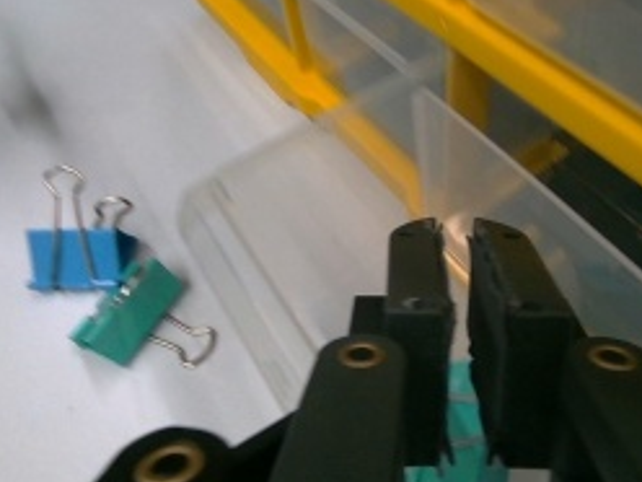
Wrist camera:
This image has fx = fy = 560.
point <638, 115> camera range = 0.115 m.
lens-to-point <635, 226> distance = 0.227 m.
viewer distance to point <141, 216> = 0.294 m.
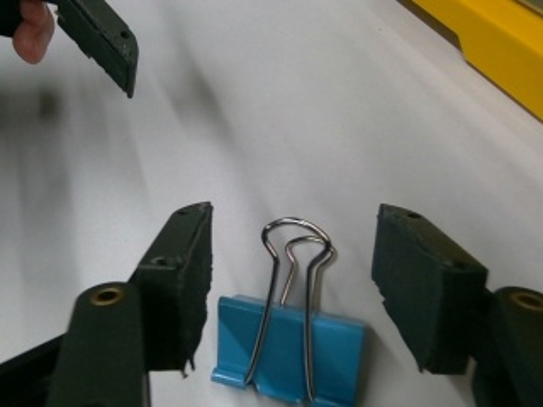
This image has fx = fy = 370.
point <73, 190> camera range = 0.168 m.
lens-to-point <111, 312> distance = 0.059 m.
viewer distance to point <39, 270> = 0.147 m.
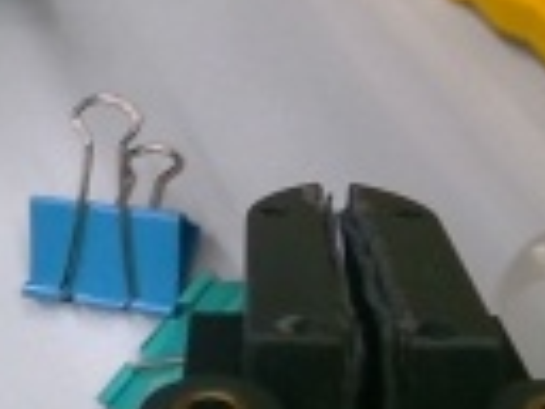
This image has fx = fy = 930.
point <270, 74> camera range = 0.284 m.
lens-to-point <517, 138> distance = 0.261 m.
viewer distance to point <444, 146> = 0.262 m.
